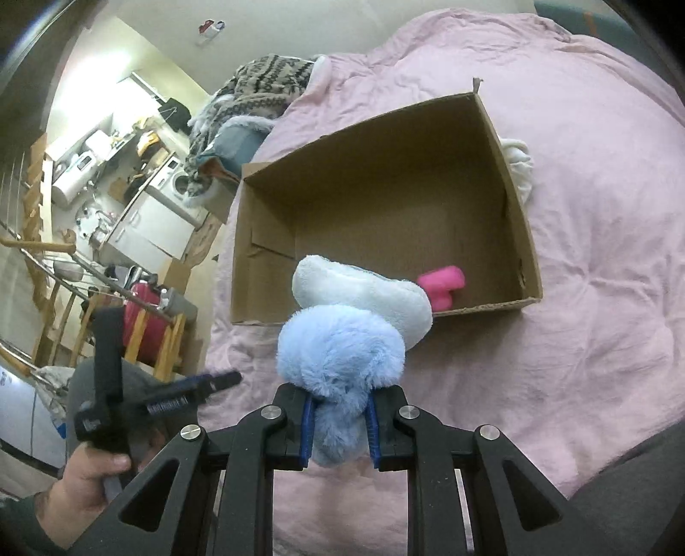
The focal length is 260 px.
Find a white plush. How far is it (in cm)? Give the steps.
Position in the image: (322, 280)
Endpoints: (295, 270), (431, 324)
Size in pixels = √((431 - 295)² + (324 - 270)²) = 146 px
Real size ≈ 6.8 cm
Depth = focal length · real size / size in pixels = 260 · 6.8 / 146 = 12.1 cm
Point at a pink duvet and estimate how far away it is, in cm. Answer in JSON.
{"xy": [510, 367], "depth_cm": 17.7}
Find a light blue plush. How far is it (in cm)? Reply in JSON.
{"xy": [338, 352], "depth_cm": 9.4}
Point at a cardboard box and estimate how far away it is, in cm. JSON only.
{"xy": [410, 192], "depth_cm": 28.6}
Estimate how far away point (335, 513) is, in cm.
17.7
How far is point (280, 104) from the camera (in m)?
0.656
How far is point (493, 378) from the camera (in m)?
0.182
